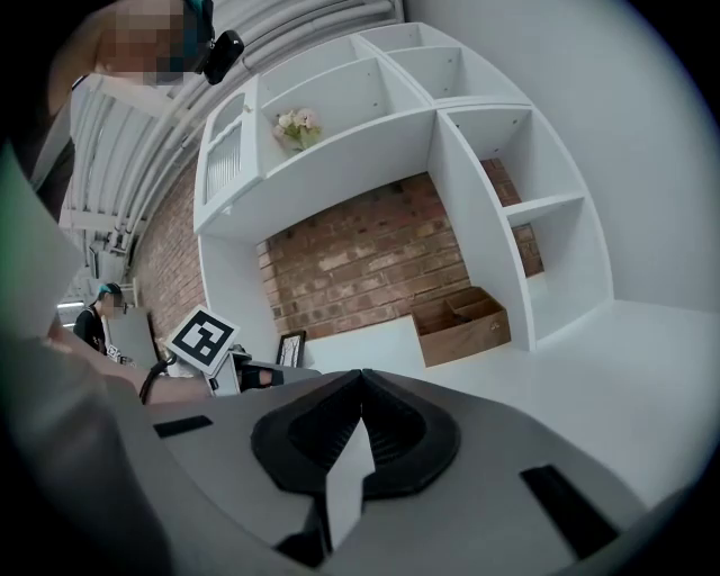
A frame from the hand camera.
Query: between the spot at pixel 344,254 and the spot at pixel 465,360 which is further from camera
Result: the spot at pixel 344,254
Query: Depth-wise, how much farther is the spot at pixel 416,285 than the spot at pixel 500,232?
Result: around 32.1cm
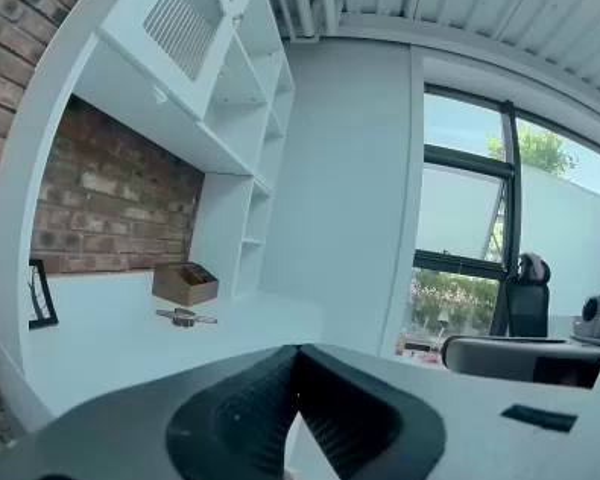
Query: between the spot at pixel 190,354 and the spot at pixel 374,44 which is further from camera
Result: the spot at pixel 374,44
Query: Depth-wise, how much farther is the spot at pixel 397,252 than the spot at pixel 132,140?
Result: around 76.4cm
